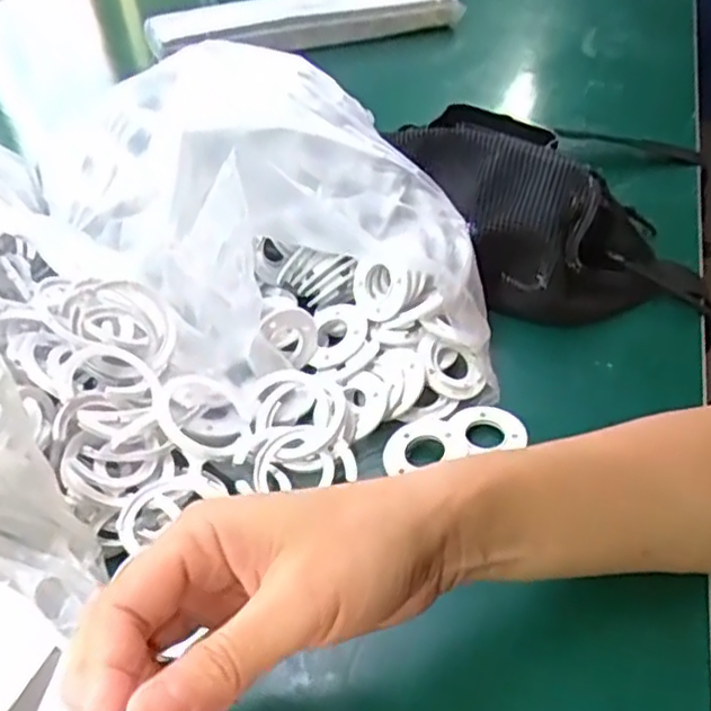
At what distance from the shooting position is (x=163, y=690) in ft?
0.665

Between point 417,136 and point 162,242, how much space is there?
0.796 ft

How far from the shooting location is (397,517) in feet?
0.786

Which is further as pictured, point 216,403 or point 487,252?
point 487,252

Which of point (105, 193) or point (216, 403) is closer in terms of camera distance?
point (216, 403)

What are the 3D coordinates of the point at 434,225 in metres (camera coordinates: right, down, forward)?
(0.048, -0.078, 0.452)

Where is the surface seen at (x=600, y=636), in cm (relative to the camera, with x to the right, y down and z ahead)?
(10.6, 12.2, 30.5)

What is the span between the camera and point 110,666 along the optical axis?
208mm

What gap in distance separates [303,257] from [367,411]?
0.128 meters

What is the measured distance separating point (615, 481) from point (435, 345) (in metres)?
0.163

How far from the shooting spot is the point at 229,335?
0.424 metres

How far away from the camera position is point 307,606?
0.218 metres

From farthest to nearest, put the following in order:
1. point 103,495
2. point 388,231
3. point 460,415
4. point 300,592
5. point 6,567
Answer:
point 388,231 → point 460,415 → point 103,495 → point 6,567 → point 300,592

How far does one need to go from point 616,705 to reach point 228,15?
126.5cm

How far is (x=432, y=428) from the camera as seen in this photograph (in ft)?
1.310

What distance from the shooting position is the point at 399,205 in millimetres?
453

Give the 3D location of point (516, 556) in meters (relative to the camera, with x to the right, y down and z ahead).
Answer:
(0.061, 0.076, 0.272)

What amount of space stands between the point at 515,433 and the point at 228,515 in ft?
0.682

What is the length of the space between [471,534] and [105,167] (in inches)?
14.66

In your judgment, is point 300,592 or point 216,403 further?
point 216,403

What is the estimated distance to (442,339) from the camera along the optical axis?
16.87 inches

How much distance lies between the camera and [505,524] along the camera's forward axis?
0.267 metres

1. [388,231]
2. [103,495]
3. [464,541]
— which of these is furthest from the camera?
[388,231]
